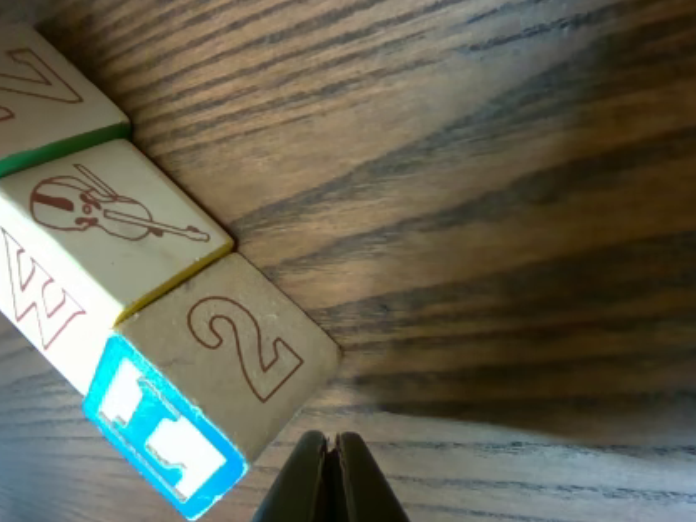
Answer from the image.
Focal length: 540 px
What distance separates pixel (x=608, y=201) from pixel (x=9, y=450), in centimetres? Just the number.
25.0
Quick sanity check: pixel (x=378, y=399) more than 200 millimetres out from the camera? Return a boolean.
False
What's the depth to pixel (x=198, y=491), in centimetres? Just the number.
8.8
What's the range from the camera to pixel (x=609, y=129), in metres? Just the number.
0.068
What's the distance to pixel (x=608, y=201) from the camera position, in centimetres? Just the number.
7.1
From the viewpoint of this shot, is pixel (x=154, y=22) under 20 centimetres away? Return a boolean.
True
